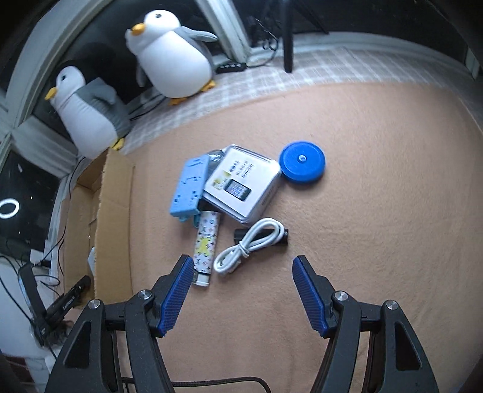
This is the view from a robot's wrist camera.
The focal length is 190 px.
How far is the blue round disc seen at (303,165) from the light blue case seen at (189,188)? 12.1 centimetres
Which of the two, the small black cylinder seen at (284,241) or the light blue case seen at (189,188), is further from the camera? The light blue case
